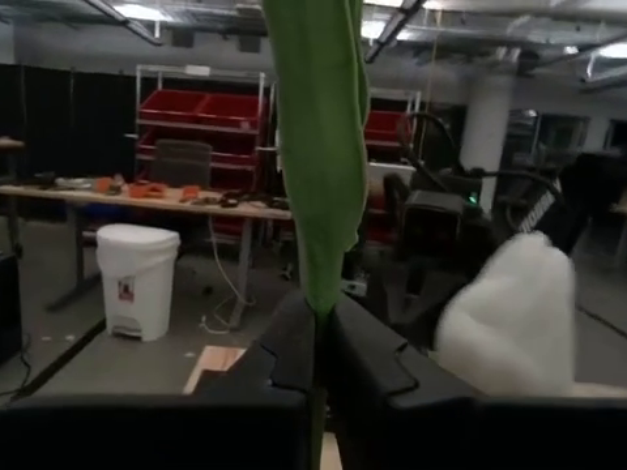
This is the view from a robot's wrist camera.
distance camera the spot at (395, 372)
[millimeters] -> I'd estimate 65 mm.
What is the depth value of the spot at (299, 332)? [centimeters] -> 7.9 cm, roughly.
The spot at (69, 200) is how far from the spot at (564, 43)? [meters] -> About 5.118 m.
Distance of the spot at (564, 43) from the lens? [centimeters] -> Close to 474.4 cm.
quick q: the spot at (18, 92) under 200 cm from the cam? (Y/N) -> N
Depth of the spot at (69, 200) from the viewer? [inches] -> 95.9 in.
